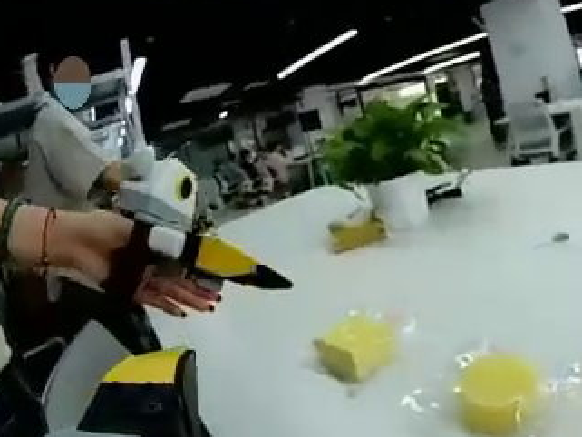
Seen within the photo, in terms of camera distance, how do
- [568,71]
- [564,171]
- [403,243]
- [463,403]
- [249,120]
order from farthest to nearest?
[249,120]
[568,71]
[564,171]
[403,243]
[463,403]

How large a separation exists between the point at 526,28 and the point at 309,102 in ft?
11.435

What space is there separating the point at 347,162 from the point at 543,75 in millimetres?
5146

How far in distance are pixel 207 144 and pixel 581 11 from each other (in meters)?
6.370

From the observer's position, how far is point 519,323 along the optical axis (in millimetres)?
386

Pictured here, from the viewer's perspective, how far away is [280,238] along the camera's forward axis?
128.9 centimetres

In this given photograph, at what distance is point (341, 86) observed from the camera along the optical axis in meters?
5.504

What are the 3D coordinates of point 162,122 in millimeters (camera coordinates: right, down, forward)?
(-2155, -1472, 5863)

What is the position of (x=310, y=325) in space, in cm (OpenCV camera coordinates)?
(2.6, 17.2, 60.3)

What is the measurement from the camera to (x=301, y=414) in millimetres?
394

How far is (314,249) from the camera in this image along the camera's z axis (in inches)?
40.17

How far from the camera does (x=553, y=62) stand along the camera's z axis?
164.65 inches

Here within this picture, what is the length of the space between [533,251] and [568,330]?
0.814 feet

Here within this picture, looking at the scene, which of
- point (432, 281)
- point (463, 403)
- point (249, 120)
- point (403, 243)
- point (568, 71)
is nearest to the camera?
point (463, 403)

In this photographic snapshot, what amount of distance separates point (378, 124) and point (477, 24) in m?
5.244

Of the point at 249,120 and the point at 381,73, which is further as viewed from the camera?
the point at 249,120

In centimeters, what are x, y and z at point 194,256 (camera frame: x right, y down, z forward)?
(-8.2, 3.2, 31.5)

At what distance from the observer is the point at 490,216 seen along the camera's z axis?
78.3cm

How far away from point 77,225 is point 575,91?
5.979m

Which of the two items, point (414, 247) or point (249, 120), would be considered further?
point (249, 120)

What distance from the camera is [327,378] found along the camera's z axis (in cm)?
44.6

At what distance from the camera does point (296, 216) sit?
5.181ft
